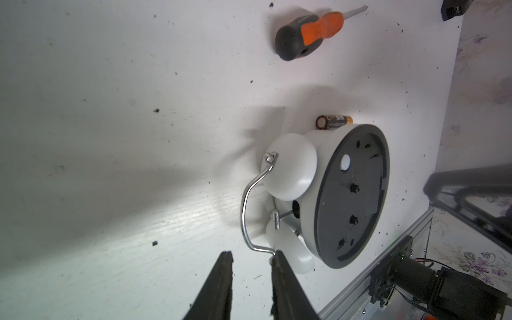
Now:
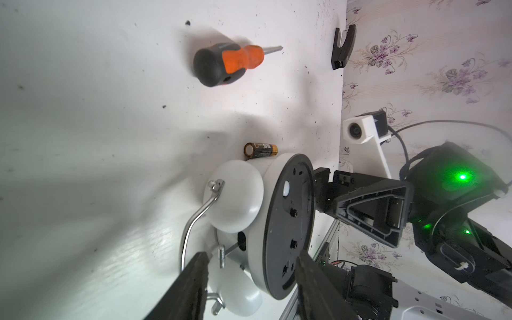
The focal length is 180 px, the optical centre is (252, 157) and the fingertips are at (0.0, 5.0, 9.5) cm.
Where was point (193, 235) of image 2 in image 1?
[252, 199]
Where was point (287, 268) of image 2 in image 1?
[344, 241]
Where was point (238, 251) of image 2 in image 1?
[292, 217]
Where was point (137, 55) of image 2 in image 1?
[234, 41]
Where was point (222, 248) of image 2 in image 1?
[276, 212]
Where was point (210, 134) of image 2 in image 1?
[285, 106]
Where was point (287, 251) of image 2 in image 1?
[346, 226]
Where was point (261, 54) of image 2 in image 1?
[340, 20]
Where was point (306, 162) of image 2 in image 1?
[376, 134]
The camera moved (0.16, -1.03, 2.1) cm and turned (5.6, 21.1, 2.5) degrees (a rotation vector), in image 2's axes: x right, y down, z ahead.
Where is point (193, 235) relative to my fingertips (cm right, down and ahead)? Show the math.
Same point in image 1: (252, 199)
Lens distortion: small, but non-square pixels can throw off triangulation
Depth ≈ 13.7 cm
Right of the camera ≈ -4.5 cm
Down from the camera ≈ 5.5 cm
Offset = (right, down, depth) - fingertips = (-4.5, 5.5, 13.7) - (0.0, 5.0, 9.5) = (-4.5, 0.5, 4.2) cm
Between the fingers? no
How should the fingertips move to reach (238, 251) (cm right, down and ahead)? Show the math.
Same point in image 1: (292, 217)
Lens distortion: small, but non-square pixels can throw off triangulation
Depth ≈ 13.3 cm
Right of the camera ≈ -1.1 cm
Down from the camera ≈ 6.5 cm
Offset = (right, down, depth) - fingertips = (-1.1, 6.5, 13.3) - (0.0, 5.0, 9.5) = (-1.1, 1.5, 3.8) cm
Between the fingers? no
